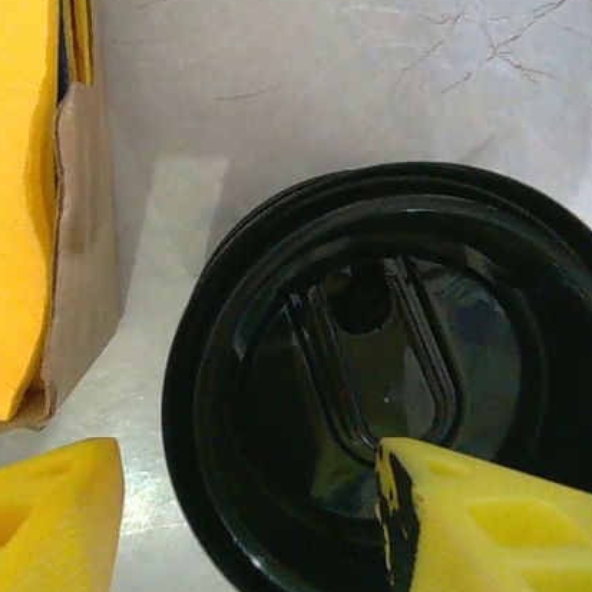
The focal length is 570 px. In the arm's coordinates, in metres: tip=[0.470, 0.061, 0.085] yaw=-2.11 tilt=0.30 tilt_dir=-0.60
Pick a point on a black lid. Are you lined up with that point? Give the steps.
Black lid: at (433, 303)
Going straight down, the gripper lands at: (246, 415)
Error right in the picture ≈ 0.038 m
Error up in the picture ≈ 0.022 m
Picture right, in the arm's axes = (cos(yaw), sin(yaw)) = (cos(-2.11), sin(-2.11)) = (-0.513, -0.858)
Picture up, in the arm's axes = (-sin(yaw), cos(yaw)) = (0.858, -0.513)
Move = error right * picture right + error up * picture up = 0.038 * (-0.513, -0.858) + 0.022 * (0.858, -0.513) = (-0.001, -0.044) m
New position = tip + move = (0.470, 0.061) + (-0.001, -0.044) = (0.469, 0.017) m
Distance to move = sqrt((-0.001)^2 + (-0.044)^2) = 0.044 m
Lined up (within 0.02 m)? 0.044 >= 0.02, so no
